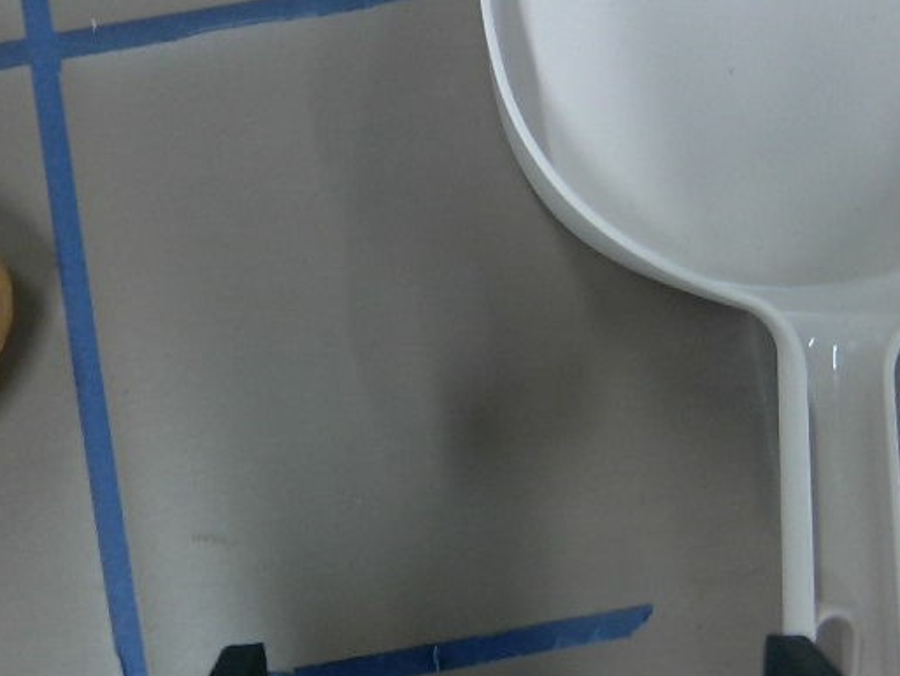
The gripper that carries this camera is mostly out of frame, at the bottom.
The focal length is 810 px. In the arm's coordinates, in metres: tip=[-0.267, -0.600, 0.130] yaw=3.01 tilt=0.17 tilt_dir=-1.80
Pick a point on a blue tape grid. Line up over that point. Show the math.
Blue tape grid: at (44, 48)
Where the gripper would land: (477, 550)
Gap right in the picture ≈ -0.152 m
Gap up in the picture ≈ 0.186 m
Picture right, in the arm's axes = (cos(yaw), sin(yaw)) = (cos(3.01), sin(3.01)) = (-0.991, 0.131)
Picture up, in the arm's axes = (-sin(yaw), cos(yaw)) = (-0.131, -0.991)
Move = gap right · picture right + gap up · picture up = -0.152 · (-0.991, 0.131) + 0.186 · (-0.131, -0.991) = (0.126, -0.204) m
Goal = tip + move = (-0.267, -0.600) + (0.126, -0.204) = (-0.141, -0.804) m
Distance to move = √(0.126² + (-0.204)²) = 0.240 m
Lined up already (within 0.02 m)? 0.240 ≥ 0.02, so no
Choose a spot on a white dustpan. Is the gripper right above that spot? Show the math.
White dustpan: at (762, 123)
Where the gripper would land: (477, 550)
Gap right in the picture ≈ 0.106 m
Gap up in the picture ≈ 0.151 m
Picture right, in the arm's axes = (cos(yaw), sin(yaw)) = (cos(3.01), sin(3.01)) = (-0.991, 0.131)
Picture up, in the arm's axes = (-sin(yaw), cos(yaw)) = (-0.131, -0.991)
Move = gap right · picture right + gap up · picture up = 0.106 · (-0.991, 0.131) + 0.151 · (-0.131, -0.991) = (-0.125, -0.136) m
Goal = tip + move = (-0.267, -0.600) + (-0.125, -0.136) = (-0.392, -0.736) m
Distance to move = √((-0.125)² + (-0.136)²) = 0.185 m
Lined up (within 0.02 m)? 0.185 ≥ 0.02, so no
